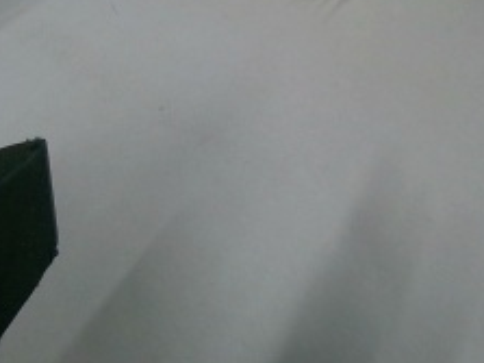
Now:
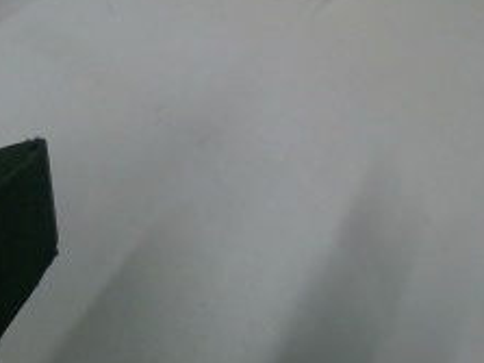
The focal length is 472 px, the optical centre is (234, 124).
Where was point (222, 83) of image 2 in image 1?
[225, 83]
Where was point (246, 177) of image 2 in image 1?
[248, 176]
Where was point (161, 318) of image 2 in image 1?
[163, 316]
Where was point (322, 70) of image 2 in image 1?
[325, 69]
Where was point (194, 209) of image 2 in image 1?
[196, 209]
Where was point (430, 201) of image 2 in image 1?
[433, 199]
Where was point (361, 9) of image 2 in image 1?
[365, 6]
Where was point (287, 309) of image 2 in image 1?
[287, 308]
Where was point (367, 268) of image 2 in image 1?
[368, 267]
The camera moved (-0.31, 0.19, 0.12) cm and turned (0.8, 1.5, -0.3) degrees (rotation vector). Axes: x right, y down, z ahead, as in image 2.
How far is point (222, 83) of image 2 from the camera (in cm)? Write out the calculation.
Same point in image 1: (225, 83)
Lens distortion: small
Corrected for the turn = (225, 83) rotated by (-0.8, -1.5, 0.3) degrees = (213, 90)
Parallax in x = 213 - 222 = -9 px, too small to triangulate
Depth by eye: about 16.0 cm
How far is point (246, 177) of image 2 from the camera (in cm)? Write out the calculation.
Same point in image 1: (248, 176)
Lens distortion: small
Corrected for the turn = (248, 176) rotated by (-0.8, -1.5, 0.3) degrees = (235, 183)
Parallax in x = 235 - 246 = -11 px
Pixels from centre = 235 - 234 = 1 px
Depth = (focal length * move right - pixels from centre * move ahead) / parallax = (472 * (-0.31) - 1 * 0.12) / (-11) = (-146.32 - 0.12) / (-11) = -146.44 / (-11) = 13.3 cm
